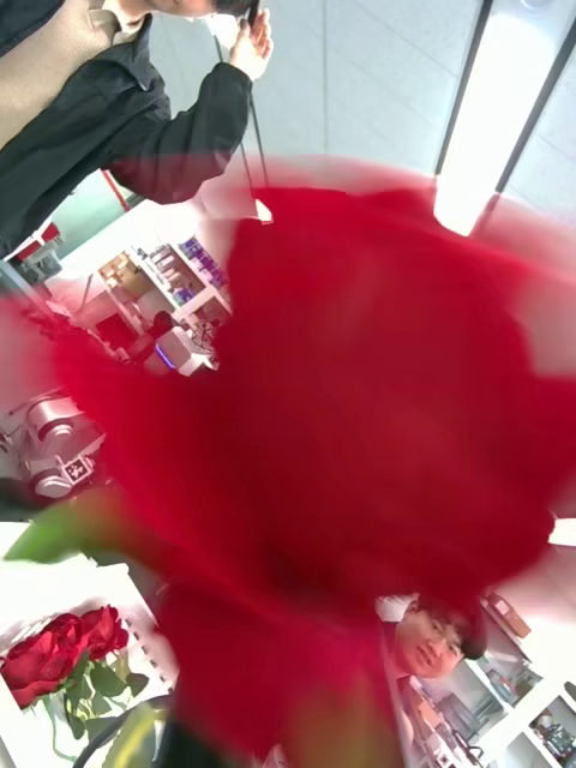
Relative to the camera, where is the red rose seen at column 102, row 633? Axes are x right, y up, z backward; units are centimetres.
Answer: [-27.0, -36.8, -69.0]
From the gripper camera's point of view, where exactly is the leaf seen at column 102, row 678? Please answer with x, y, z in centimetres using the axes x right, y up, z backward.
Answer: [-26.1, -42.2, -66.6]
